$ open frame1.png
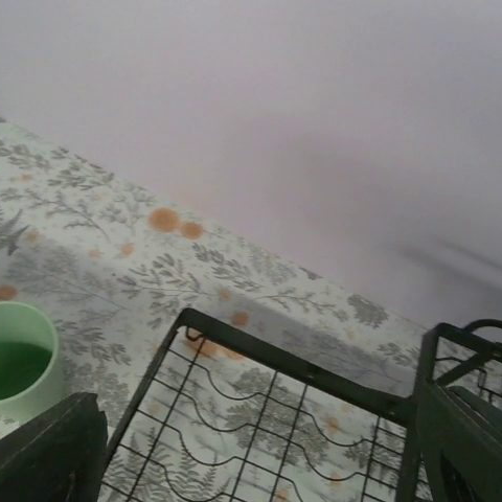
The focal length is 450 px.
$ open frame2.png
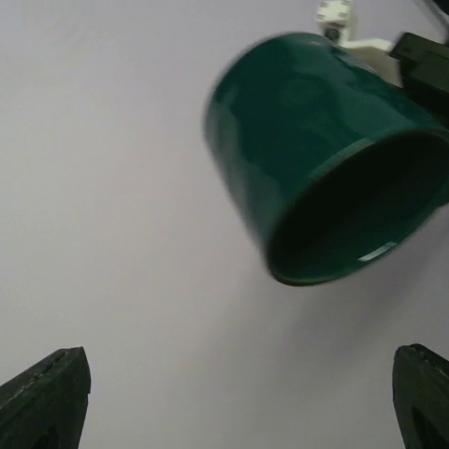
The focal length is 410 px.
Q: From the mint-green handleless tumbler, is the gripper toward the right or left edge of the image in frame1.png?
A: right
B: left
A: A: right
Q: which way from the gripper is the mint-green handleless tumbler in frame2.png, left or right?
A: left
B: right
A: B: right
